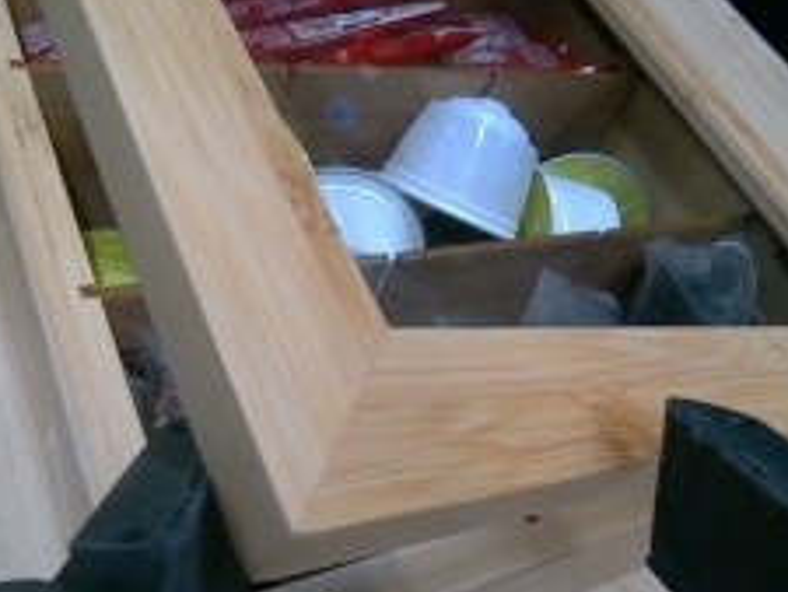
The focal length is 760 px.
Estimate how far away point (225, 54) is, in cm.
11.4
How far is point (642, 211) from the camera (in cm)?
27.0
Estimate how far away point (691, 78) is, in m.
0.269
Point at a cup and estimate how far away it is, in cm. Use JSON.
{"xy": [464, 162], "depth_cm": 22.1}
